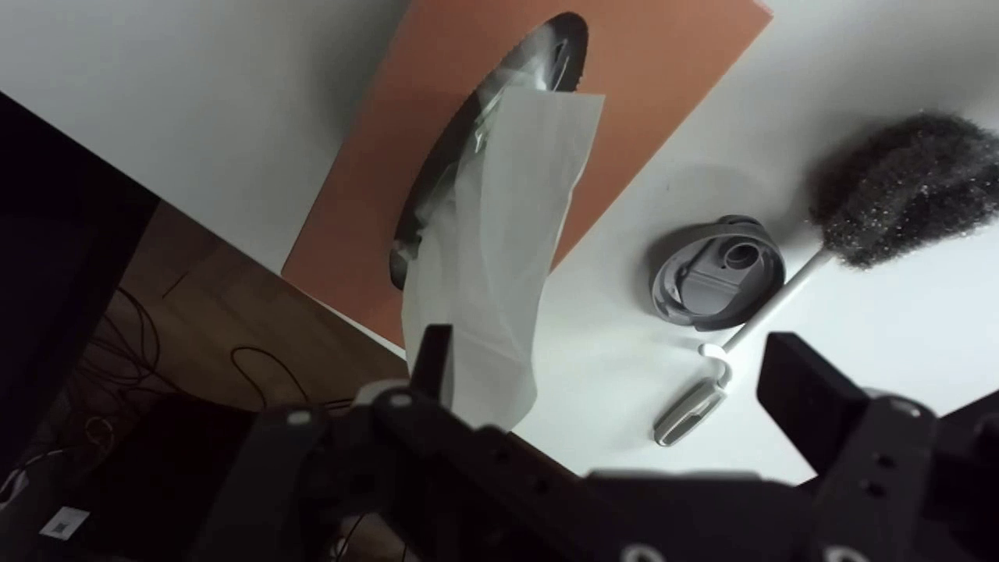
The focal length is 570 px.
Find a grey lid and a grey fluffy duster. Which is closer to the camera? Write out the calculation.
Grey lid: at (713, 277), depth: about 38.4 cm
Grey fluffy duster: at (912, 186), depth: about 29.5 cm
Compare the depths: 29.5 < 38.4
Answer: grey fluffy duster
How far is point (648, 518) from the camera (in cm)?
7.8
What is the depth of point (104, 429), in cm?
197.9
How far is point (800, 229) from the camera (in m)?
0.375
